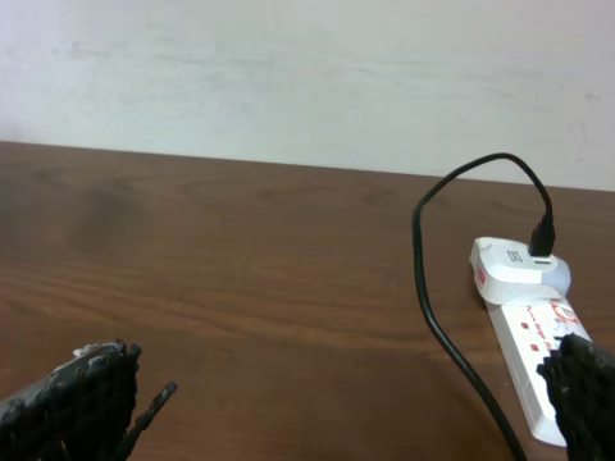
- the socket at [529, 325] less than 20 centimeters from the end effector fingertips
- Nope
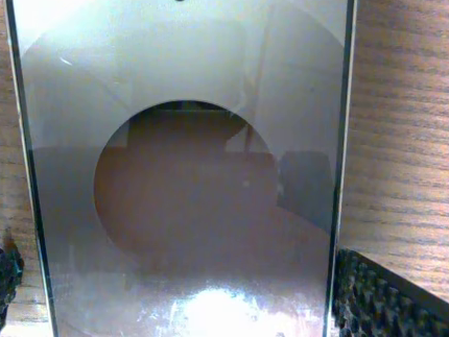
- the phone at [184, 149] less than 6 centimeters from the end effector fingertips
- Yep
